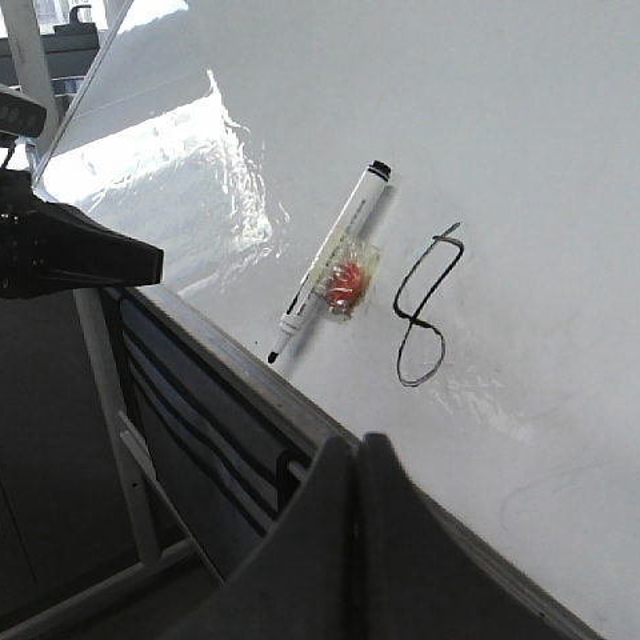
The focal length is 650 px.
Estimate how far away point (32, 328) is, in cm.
104.1
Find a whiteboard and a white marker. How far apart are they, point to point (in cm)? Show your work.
Whiteboard: pixel (590, 427), depth ≈ 27.5 cm
White marker: pixel (367, 192), depth ≈ 39.2 cm
Difference across the image ≈ 15.0 cm
Depth difference = 39.2 - 27.5 = 11.7 cm
Straight-line distance = √(difference across the image² + depth difference²) = √(15.0² + 11.7²) = 19.0 cm
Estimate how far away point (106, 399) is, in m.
1.111
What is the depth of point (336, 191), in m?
0.438
